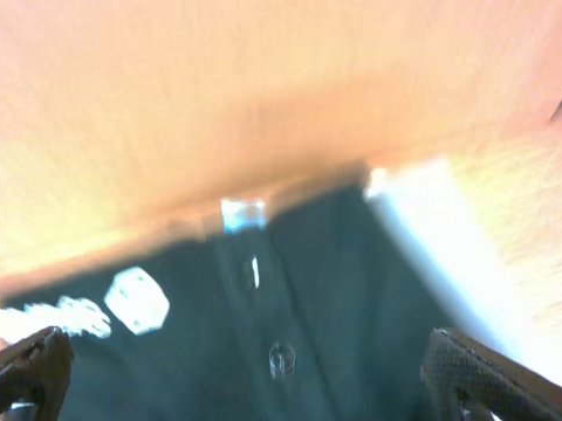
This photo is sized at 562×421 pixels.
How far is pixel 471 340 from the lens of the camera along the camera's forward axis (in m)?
0.085

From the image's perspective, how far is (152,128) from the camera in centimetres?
27.6

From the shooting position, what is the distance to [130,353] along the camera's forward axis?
0.139 meters

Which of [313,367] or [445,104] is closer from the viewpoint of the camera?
[313,367]

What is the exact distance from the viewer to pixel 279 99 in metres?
0.290

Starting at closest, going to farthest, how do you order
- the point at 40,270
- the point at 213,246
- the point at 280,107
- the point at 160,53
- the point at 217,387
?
1. the point at 217,387
2. the point at 213,246
3. the point at 160,53
4. the point at 280,107
5. the point at 40,270

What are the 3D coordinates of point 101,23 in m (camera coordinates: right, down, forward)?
(-0.099, -0.103, 0.199)

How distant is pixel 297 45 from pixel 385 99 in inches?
4.25

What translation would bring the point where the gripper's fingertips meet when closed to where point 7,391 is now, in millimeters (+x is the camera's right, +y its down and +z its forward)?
(-43, 0, -28)

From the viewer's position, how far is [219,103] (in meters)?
0.276

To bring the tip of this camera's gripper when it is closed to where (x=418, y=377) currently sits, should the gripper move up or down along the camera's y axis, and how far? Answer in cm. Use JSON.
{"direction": "down", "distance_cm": 2.7}

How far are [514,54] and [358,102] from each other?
13.0cm

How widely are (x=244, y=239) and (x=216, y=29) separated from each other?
139 millimetres

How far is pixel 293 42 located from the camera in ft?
0.824

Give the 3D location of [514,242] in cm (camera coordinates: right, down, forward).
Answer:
(17.8, 2.5, 30.5)

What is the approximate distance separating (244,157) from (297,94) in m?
0.076

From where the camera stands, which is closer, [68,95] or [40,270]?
[68,95]

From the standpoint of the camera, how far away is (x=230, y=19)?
0.729 ft

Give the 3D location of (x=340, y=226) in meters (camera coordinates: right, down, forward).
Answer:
(0.026, 0.007, 0.171)

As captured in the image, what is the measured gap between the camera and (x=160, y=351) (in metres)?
0.140

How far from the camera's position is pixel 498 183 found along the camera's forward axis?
0.335 meters

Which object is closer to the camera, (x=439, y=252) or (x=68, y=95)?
(x=68, y=95)

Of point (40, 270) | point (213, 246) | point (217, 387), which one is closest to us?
point (217, 387)

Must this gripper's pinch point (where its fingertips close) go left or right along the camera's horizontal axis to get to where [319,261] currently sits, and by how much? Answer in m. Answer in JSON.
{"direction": "right", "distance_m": 0.024}

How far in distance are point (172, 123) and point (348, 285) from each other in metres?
0.187

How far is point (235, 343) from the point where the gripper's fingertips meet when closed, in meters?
0.053

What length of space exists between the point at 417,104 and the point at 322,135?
8.7cm
